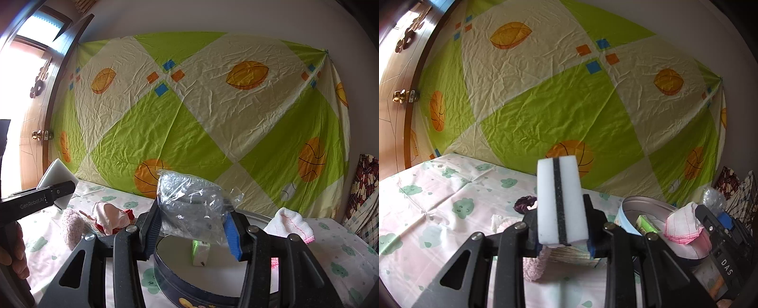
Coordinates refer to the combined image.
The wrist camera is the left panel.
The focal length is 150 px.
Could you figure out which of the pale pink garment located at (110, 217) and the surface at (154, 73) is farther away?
The surface at (154, 73)
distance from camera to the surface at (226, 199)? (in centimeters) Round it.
Approximately 10 centimeters
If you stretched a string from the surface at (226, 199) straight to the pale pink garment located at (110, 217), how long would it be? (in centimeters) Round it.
Approximately 24 centimeters
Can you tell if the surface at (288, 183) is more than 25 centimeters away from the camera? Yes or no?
Yes
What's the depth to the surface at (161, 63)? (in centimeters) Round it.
Approximately 42 centimeters
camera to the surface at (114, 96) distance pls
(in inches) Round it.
Approximately 18 inches
